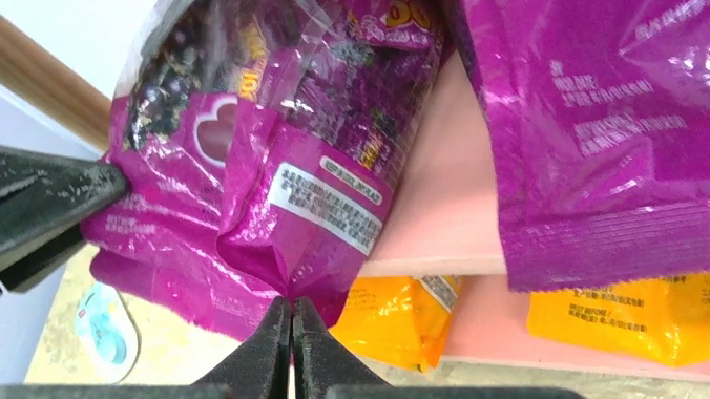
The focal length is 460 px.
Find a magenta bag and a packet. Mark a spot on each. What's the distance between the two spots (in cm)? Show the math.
Magenta bag: pixel (336, 83), depth: about 14.9 cm
Packet: pixel (661, 320), depth: about 20.1 cm
Difference in the image plane: about 17.2 cm
Depth difference = 20.1 - 14.9 = 5.2 cm
Straight-line distance = sqrt(difference in the image plane^2 + depth difference^2) = sqrt(17.2^2 + 5.2^2) = 18.0 cm
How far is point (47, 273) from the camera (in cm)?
23.0
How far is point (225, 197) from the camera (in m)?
0.149
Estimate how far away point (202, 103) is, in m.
0.170
